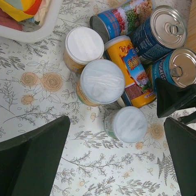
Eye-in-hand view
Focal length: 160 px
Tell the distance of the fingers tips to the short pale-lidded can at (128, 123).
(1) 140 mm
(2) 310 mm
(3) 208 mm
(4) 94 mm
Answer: (1) 140 mm
